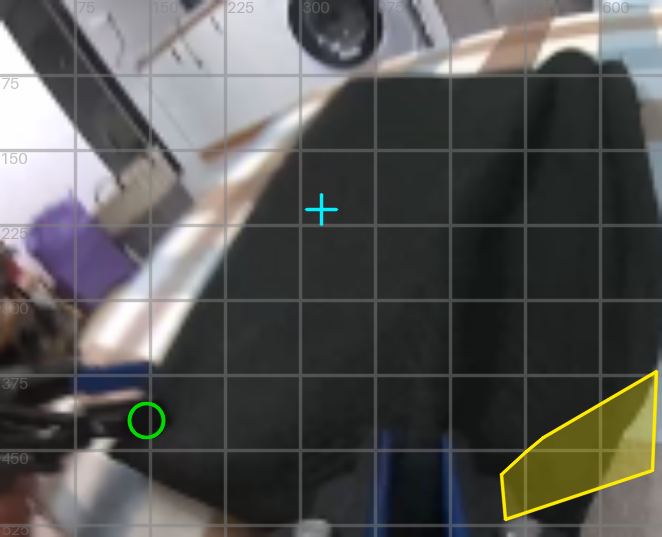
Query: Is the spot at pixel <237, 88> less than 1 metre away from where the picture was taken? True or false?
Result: False
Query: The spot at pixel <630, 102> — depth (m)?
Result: 0.22
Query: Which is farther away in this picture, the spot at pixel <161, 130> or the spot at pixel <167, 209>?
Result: spot at pixel <161, 130>
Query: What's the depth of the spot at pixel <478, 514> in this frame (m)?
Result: 0.07
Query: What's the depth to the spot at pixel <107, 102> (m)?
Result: 2.70
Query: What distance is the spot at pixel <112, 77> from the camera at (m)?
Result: 2.56
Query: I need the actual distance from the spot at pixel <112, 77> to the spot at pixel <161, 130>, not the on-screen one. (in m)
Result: 0.54
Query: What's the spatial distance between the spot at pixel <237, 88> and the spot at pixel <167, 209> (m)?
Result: 1.30
